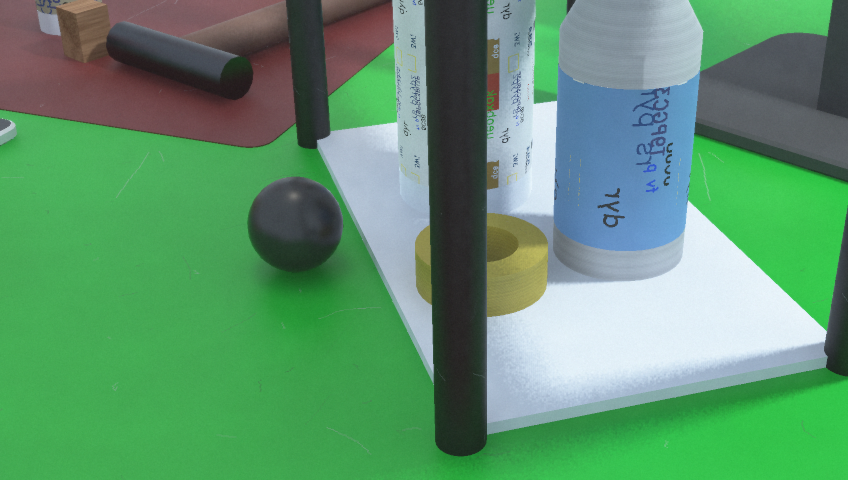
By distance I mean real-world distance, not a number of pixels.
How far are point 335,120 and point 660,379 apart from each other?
0.303m

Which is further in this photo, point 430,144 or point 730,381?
point 730,381

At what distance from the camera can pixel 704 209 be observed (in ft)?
1.908

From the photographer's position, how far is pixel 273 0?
0.888 meters

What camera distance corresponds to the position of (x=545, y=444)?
0.427m

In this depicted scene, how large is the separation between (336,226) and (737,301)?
175 mm

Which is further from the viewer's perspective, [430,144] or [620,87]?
[620,87]

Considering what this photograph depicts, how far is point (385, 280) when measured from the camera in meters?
0.523

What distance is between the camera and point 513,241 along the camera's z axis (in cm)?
51.5

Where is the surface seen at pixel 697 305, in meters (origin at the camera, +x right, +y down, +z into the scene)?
(0.114, 0.027, 0.496)

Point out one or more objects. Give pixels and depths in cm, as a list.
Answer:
- ball (295, 224): 51.1 cm
- hammer (203, 46): 72.5 cm

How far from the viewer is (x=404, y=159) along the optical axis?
572 mm

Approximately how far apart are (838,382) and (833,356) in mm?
10

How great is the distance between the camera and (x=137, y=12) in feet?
2.858

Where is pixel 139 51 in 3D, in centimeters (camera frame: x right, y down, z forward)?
(-17.9, -11.8, 74.6)

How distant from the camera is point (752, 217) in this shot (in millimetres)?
573

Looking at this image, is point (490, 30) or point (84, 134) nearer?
point (490, 30)

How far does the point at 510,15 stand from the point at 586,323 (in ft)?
0.465
